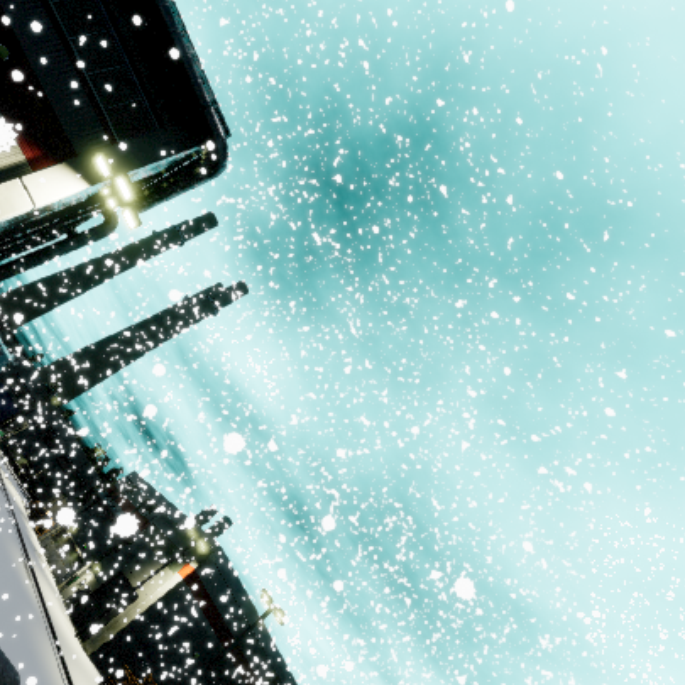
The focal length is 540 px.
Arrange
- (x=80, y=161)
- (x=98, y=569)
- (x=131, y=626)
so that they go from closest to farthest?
(x=80, y=161), (x=131, y=626), (x=98, y=569)

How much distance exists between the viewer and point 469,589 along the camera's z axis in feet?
14.9

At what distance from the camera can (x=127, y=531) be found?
3045mm

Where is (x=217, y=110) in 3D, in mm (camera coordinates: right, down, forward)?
(-4799, -8747, 19724)

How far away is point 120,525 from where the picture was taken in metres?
3.04

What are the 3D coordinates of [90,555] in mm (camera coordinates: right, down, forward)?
(-22702, 18843, 47927)

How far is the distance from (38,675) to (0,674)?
74.1 feet

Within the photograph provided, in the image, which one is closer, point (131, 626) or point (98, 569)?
point (131, 626)

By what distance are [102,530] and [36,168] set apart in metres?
44.0

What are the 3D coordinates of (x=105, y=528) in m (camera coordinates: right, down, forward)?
(-22.85, 17.60, 51.28)

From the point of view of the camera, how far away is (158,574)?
4196 centimetres

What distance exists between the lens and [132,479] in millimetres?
58185

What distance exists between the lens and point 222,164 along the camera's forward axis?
19369mm

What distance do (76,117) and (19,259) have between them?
70.0 feet

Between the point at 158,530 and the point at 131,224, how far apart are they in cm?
3787

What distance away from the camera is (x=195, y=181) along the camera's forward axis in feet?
68.2

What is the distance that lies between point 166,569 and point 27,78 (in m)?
36.9

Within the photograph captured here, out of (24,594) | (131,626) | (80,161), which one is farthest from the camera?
(131,626)

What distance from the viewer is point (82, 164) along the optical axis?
1700 cm

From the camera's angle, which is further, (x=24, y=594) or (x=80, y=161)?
(x=24, y=594)

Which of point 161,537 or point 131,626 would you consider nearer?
point 131,626

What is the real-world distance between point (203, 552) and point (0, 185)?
1325 inches

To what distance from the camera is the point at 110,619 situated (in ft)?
128
